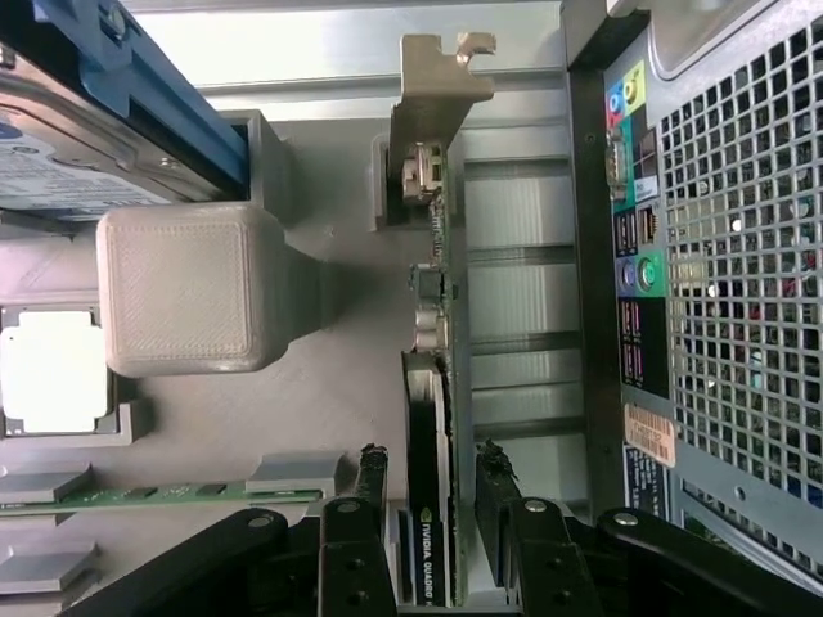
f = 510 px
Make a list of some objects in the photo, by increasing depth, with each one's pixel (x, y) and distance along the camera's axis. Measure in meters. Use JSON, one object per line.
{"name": "white plastic block", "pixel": [187, 288], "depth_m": 0.082}
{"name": "blue plastic drive caddy", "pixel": [120, 67], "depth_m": 0.097}
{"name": "hard drive", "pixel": [95, 120], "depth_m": 0.104}
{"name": "green RAM stick", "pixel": [189, 494], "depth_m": 0.206}

